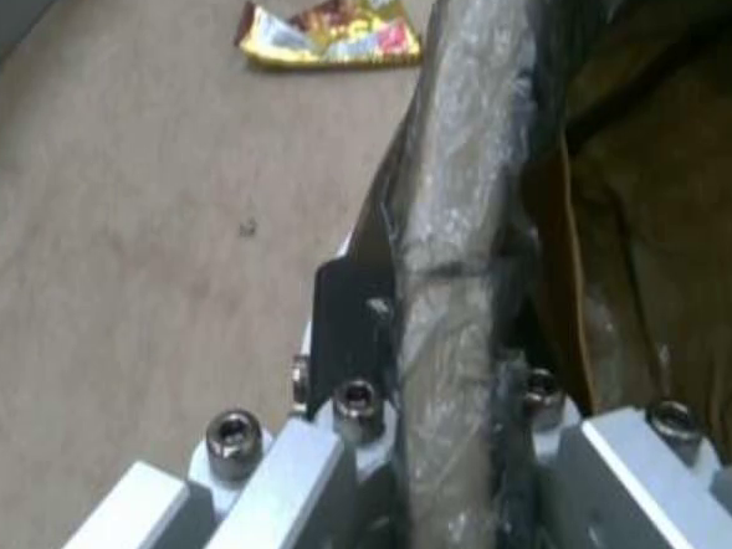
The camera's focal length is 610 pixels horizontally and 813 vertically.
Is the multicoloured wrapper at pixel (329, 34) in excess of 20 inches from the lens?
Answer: Yes
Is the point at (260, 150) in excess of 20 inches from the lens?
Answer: Yes
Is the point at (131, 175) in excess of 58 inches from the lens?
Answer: No
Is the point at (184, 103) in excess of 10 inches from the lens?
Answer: Yes
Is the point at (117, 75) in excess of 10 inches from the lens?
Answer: Yes
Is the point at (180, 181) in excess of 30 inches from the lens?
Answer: No
